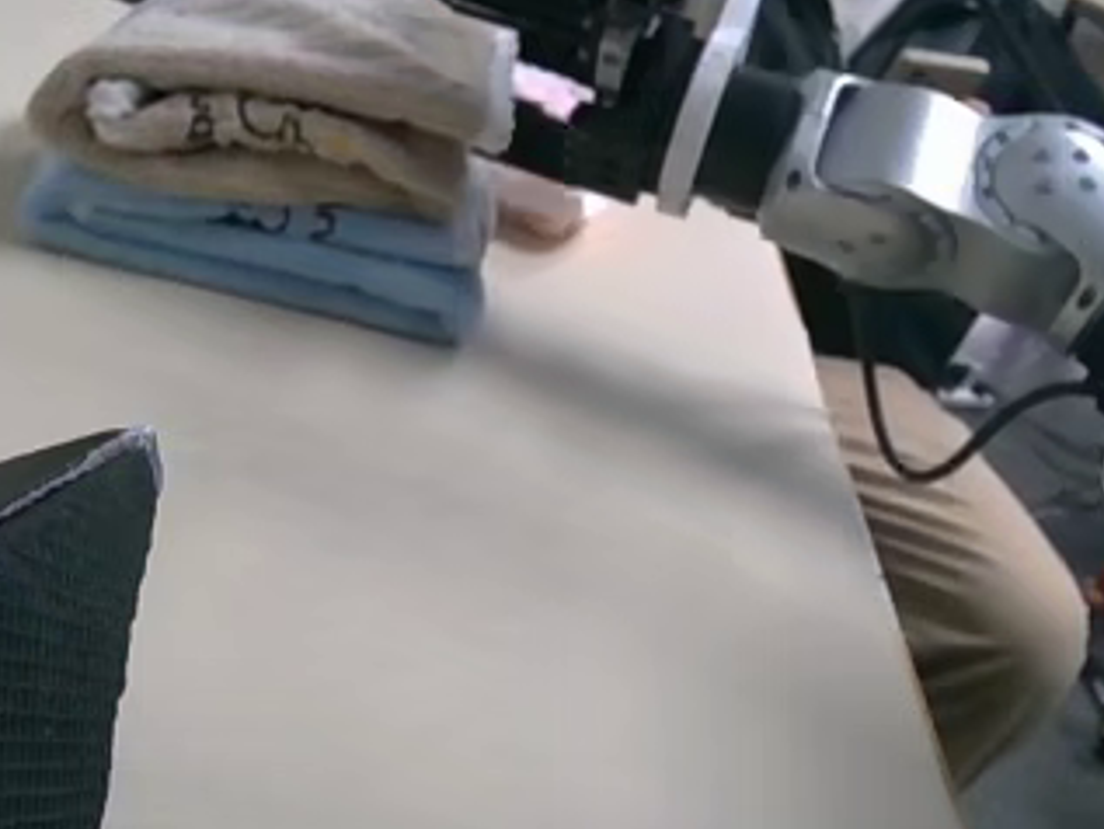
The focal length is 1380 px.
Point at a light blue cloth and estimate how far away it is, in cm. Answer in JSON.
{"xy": [336, 262], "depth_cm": 47.7}
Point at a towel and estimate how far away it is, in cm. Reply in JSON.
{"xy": [280, 92], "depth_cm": 46.0}
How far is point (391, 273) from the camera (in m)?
0.480
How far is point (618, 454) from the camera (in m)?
0.441
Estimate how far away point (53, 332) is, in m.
0.409
